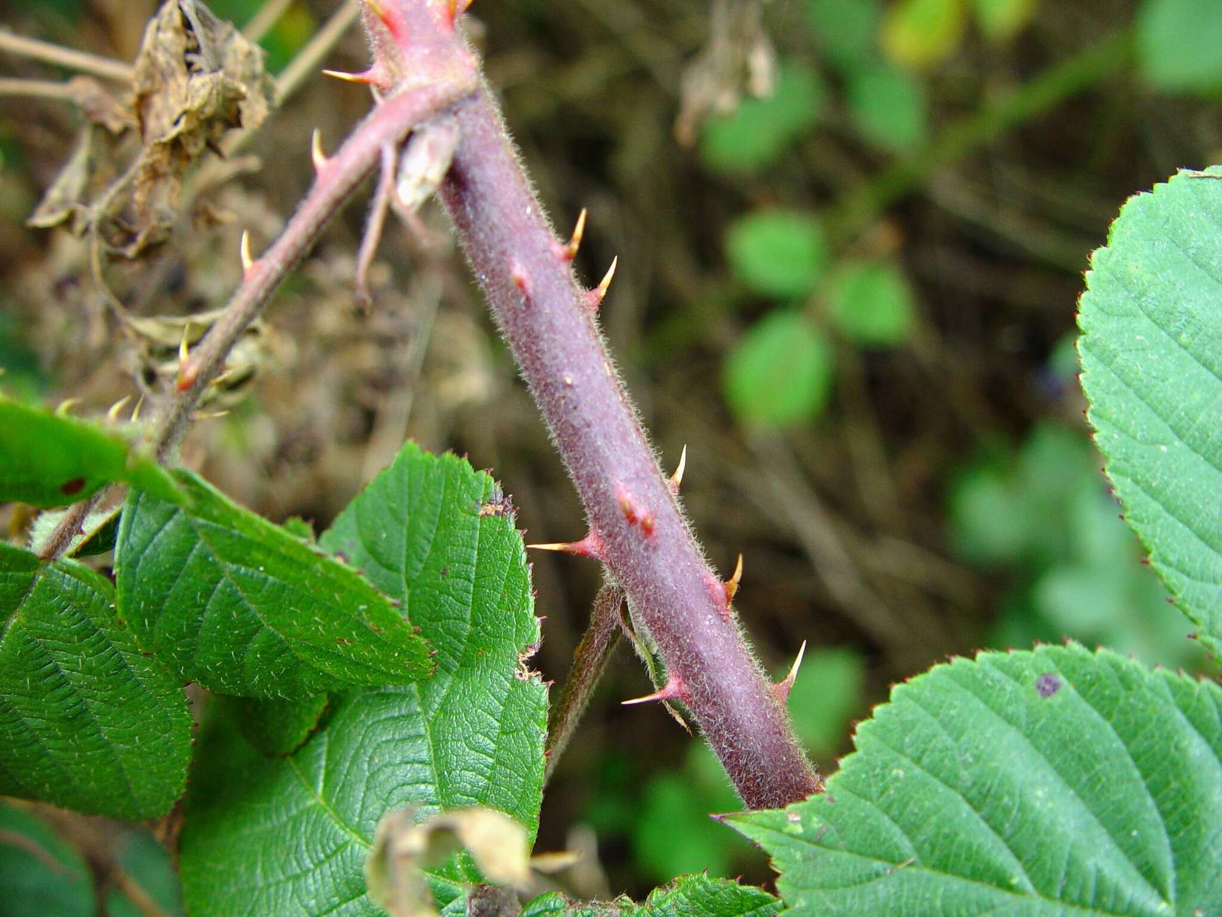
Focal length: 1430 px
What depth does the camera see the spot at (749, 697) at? ~16.0 centimetres.
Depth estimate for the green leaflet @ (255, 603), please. ~15.2 centimetres.
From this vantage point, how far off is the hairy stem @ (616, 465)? ~16.1 centimetres.
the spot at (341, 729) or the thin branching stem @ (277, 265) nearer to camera The thin branching stem @ (277, 265).
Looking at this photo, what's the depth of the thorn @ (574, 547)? ~16.2 centimetres.
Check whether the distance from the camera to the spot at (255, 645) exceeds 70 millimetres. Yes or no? Yes.
